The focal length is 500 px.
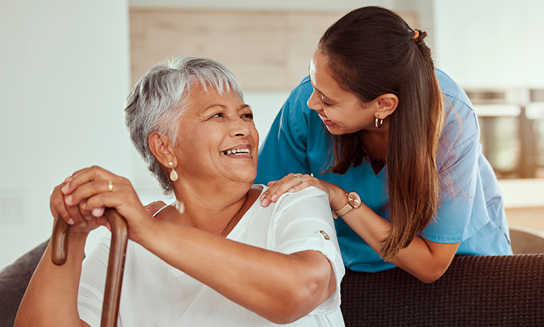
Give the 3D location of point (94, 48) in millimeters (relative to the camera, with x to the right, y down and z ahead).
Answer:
(-928, -598, 2588)

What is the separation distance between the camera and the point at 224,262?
75 cm

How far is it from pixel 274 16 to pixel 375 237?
9.38 ft

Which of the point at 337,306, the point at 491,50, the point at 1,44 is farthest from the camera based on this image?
the point at 491,50

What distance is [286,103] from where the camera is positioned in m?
1.59

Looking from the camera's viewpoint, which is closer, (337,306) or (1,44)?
(337,306)

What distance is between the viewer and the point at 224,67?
1246 millimetres

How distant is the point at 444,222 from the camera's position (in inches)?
50.5

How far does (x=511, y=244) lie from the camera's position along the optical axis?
199 centimetres

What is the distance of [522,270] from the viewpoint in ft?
4.39

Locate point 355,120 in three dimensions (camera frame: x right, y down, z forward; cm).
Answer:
(21, -11, 126)

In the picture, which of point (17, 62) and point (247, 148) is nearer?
point (247, 148)

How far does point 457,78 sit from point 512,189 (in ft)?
3.25

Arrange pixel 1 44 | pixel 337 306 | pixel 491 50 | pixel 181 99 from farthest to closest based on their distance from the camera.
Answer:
pixel 491 50 > pixel 1 44 > pixel 181 99 > pixel 337 306

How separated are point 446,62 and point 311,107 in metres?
2.99

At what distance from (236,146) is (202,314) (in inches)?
15.4

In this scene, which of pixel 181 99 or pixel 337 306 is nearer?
pixel 337 306

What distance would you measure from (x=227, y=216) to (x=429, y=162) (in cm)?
52

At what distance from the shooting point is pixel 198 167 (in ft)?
3.92

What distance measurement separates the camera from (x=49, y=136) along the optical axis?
2.58 metres

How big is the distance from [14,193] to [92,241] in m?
0.47

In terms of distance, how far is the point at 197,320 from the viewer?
1.08 m

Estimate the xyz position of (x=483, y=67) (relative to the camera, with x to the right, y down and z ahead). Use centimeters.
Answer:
(170, -77, 398)
